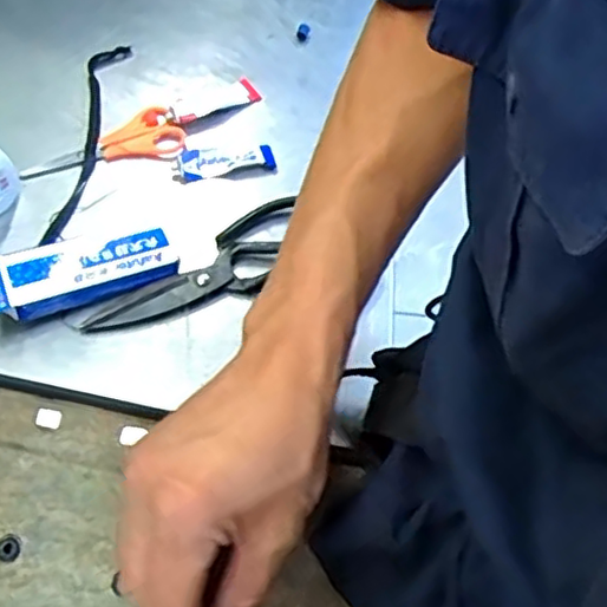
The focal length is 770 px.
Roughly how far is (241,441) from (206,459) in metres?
0.02

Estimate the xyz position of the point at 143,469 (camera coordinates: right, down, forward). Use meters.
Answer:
(-0.067, 0.069, 0.324)

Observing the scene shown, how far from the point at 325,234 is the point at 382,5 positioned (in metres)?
0.13

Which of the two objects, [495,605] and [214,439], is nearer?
[214,439]

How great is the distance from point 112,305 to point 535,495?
304 millimetres

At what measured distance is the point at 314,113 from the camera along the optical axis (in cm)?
62.7

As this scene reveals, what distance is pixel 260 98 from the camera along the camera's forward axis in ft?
2.07

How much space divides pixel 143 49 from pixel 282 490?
18.19 inches

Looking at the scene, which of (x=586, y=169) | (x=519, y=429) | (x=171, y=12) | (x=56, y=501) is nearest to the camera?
(x=586, y=169)

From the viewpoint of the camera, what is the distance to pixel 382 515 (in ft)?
1.25

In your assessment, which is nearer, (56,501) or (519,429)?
(519,429)

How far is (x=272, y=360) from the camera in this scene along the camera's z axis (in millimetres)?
345

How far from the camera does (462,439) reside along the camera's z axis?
312 mm

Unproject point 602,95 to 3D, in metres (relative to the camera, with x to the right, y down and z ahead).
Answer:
(0.076, -0.053, 0.196)

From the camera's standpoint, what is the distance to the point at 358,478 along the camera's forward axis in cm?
41.7

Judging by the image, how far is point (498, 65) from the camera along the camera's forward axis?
273 millimetres

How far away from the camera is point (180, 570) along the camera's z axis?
1.034 feet

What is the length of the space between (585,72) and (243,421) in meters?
0.20

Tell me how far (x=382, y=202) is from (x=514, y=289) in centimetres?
11.7

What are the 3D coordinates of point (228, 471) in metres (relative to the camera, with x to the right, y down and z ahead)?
(-0.031, 0.069, 0.321)

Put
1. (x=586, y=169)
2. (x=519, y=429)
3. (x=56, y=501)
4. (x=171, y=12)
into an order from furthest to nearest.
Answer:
(x=171, y=12) → (x=56, y=501) → (x=519, y=429) → (x=586, y=169)

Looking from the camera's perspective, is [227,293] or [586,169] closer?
[586,169]

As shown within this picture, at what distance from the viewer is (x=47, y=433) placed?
410 mm
